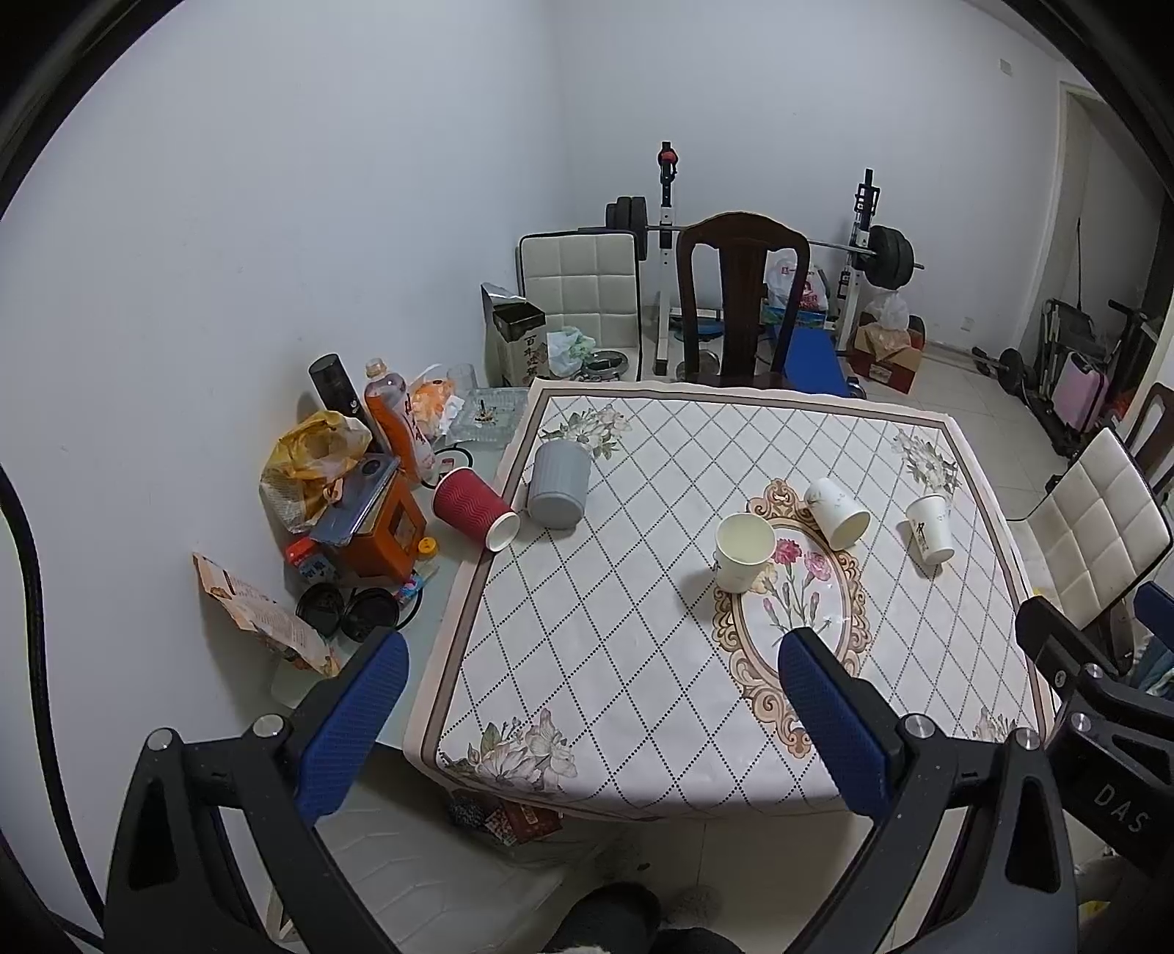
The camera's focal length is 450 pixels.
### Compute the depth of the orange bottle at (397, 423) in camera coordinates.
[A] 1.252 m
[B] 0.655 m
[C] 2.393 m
B

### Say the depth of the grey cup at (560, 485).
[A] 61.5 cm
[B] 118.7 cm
A

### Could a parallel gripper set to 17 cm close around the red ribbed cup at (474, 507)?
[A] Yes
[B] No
A

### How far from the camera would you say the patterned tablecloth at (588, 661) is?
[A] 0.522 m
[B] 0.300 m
A

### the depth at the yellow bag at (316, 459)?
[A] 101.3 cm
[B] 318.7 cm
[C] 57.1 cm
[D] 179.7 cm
C

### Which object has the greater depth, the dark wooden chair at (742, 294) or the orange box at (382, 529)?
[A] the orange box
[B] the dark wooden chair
B

